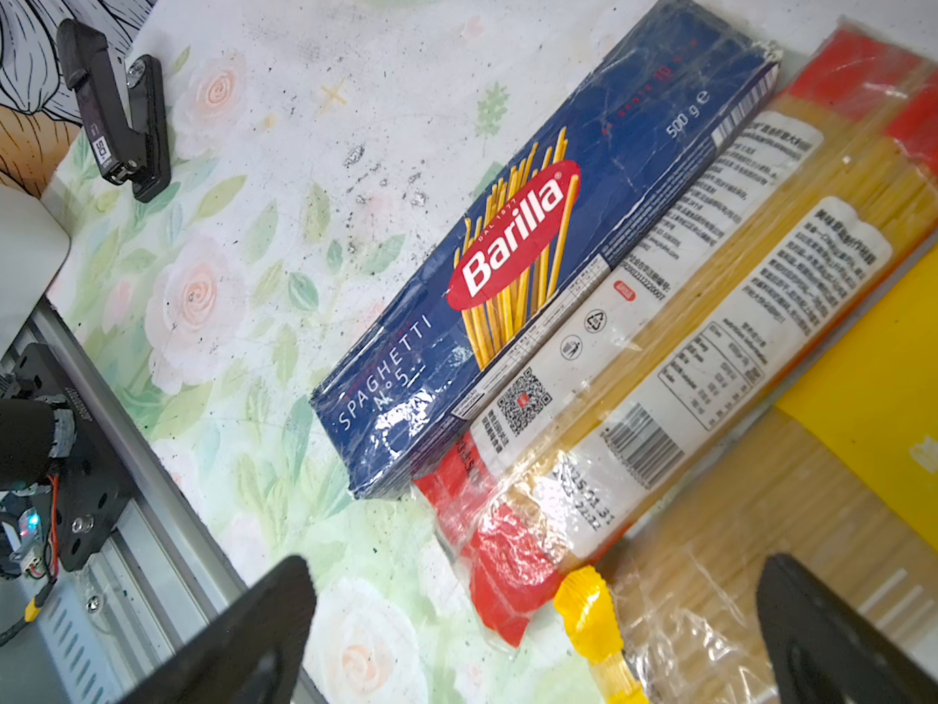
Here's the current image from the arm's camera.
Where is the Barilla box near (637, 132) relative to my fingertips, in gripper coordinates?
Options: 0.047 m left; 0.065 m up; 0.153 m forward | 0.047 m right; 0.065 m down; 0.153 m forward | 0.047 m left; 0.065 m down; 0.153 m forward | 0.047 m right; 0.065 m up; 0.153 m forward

0.047 m right; 0.065 m up; 0.153 m forward

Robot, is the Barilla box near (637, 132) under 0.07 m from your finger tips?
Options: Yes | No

No

